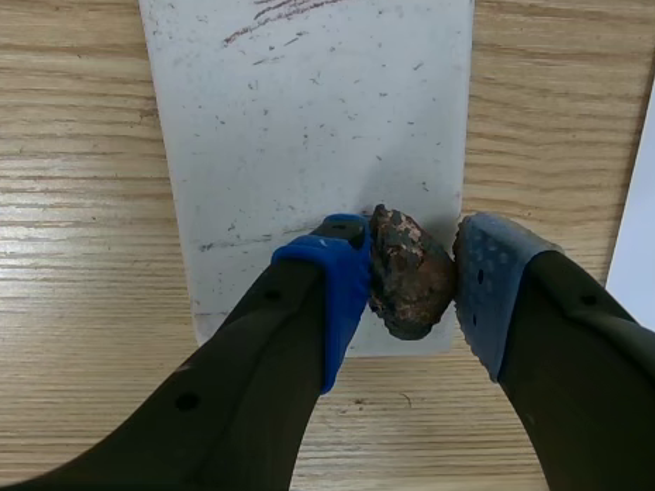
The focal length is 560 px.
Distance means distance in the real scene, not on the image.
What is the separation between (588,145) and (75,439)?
0.159 metres

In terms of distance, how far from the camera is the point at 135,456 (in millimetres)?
69

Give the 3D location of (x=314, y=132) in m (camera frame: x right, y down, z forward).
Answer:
(-0.002, -0.022, 0.109)

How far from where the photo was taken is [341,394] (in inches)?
6.09

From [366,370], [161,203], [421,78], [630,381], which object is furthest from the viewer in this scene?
[366,370]

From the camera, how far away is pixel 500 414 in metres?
0.156

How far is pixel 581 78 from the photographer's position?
4.47 inches

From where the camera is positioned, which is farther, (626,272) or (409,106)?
(626,272)

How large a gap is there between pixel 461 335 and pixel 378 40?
0.261ft

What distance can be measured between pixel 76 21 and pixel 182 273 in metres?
0.060

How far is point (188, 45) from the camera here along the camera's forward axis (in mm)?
102

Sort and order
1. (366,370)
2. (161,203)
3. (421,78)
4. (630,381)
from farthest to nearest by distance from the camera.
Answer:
1. (366,370)
2. (161,203)
3. (421,78)
4. (630,381)

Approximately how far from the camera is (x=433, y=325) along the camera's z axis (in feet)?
0.434

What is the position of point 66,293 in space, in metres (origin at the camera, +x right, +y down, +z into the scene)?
(-0.065, 0.012, 0.142)

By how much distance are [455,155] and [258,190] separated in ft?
0.134

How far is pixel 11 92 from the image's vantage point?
120 millimetres

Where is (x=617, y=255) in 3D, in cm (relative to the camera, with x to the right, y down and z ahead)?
(7.2, 0.2, 13.2)

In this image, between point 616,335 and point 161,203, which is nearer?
point 616,335

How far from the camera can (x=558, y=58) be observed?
4.41 inches

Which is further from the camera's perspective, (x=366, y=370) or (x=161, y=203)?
(x=366, y=370)

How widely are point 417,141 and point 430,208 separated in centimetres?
1.7

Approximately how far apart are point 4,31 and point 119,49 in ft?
0.074

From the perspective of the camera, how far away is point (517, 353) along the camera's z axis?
112mm
